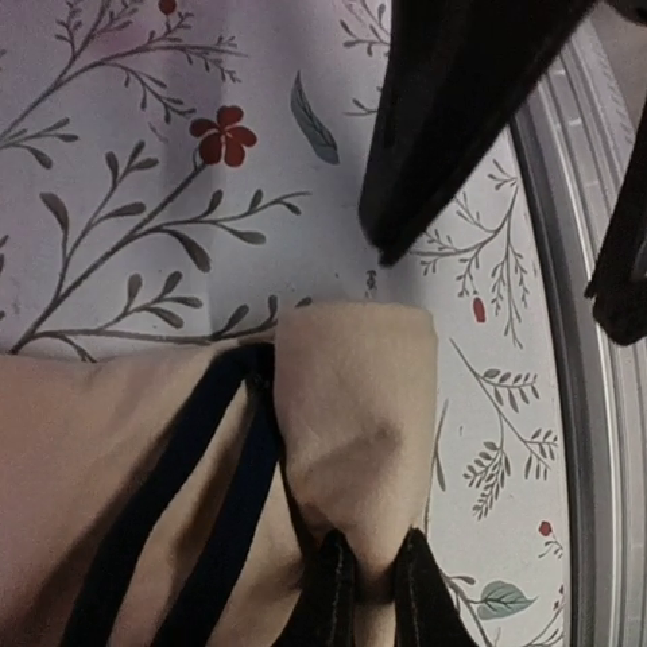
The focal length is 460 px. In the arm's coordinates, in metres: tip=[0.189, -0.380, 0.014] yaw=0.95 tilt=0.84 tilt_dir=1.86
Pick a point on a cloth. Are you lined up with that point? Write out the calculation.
Cloth: pixel (55, 441)
Going straight down, the gripper lands at: (338, 532)
Error right in the image ≈ -0.065 m
Error up in the image ≈ 0.024 m
Image right, in the arm's axes = (cos(yaw), sin(yaw)) = (cos(0.95), sin(0.95)) = (0.582, 0.813)
Image up, in the arm's axes = (-sin(yaw), cos(yaw)) = (-0.813, 0.582)
Move = error right × image right + error up × image up = -0.065 × (0.582, 0.813) + 0.024 × (-0.813, 0.582) = (-0.057, -0.039) m
New position = tip + move = (0.189, -0.380) + (-0.057, -0.039) = (0.132, -0.419) m
Length of the move = √((-0.057)² + (-0.039)²) = 0.069 m
Lined up (within 0.02 m)? 0.069 ≥ 0.02, so no
